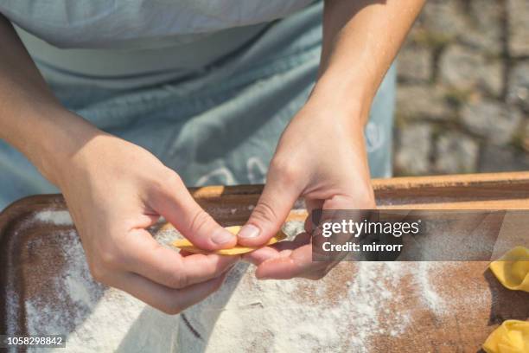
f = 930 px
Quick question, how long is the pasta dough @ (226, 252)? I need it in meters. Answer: 0.092 meters.
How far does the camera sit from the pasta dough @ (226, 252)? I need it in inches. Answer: 28.8 inches.
